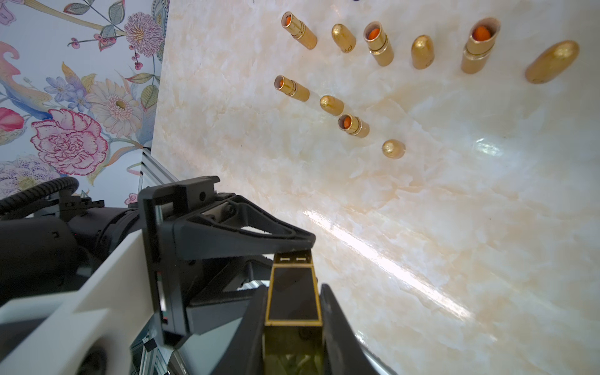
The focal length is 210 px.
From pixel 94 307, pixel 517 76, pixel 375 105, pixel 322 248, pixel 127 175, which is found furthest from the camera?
pixel 127 175

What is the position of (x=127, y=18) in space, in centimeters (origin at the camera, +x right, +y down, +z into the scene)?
(-39.8, -36.0, 50.2)

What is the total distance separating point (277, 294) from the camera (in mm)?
91

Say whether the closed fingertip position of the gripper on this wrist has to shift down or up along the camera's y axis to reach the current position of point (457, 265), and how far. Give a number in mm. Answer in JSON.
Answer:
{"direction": "down", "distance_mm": 29}

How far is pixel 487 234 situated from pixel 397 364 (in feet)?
0.568

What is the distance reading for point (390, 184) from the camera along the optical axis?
242 mm

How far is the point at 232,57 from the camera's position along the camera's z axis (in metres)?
0.388

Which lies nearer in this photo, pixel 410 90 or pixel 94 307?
pixel 94 307

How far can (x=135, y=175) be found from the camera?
65.0 cm

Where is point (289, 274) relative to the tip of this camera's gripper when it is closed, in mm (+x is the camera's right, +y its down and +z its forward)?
(-3, -7, 9)

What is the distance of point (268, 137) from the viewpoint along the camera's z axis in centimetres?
34.5

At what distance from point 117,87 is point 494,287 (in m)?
0.790

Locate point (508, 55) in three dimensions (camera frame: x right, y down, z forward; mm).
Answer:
(190, -102, 184)

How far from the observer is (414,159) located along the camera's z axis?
22.8 cm

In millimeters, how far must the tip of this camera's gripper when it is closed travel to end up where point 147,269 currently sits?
90

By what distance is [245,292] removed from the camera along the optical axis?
128 mm

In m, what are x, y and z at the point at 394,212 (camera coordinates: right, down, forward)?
(0.116, 0.035, 0.241)

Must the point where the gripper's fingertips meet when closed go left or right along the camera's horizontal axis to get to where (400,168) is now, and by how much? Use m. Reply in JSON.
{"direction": "right", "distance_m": 0.120}

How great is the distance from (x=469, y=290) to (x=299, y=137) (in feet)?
0.824

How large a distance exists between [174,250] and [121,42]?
0.634 metres

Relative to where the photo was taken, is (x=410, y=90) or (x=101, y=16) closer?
(x=410, y=90)

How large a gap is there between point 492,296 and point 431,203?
3.63 inches

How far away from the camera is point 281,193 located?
13.15 inches

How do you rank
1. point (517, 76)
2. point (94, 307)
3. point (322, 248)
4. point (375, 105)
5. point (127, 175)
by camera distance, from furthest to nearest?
point (127, 175) → point (322, 248) → point (375, 105) → point (517, 76) → point (94, 307)

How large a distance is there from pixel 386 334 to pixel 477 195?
0.587 ft

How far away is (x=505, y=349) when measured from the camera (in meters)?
0.193
